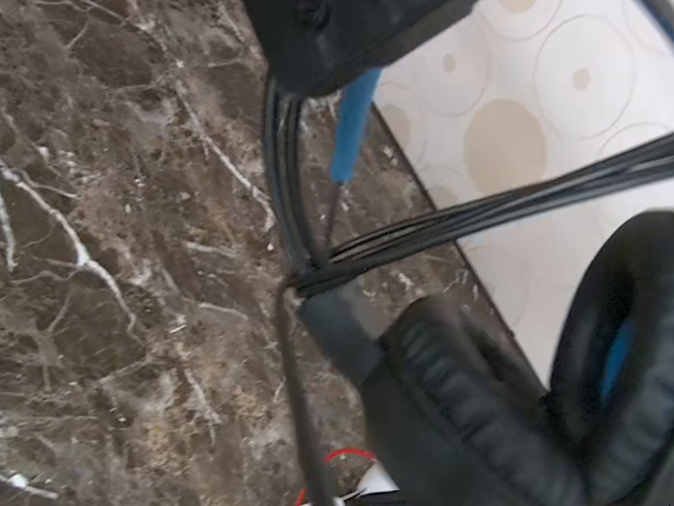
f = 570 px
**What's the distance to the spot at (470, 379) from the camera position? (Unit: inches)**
Around 7.1in.

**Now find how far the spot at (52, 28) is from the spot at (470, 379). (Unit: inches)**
Around 20.3in.

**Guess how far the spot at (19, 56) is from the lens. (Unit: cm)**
Around 52.8cm.

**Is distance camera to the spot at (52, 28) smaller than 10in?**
No.

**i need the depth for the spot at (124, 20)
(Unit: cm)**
Around 59.6cm.

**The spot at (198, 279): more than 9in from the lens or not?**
Yes.

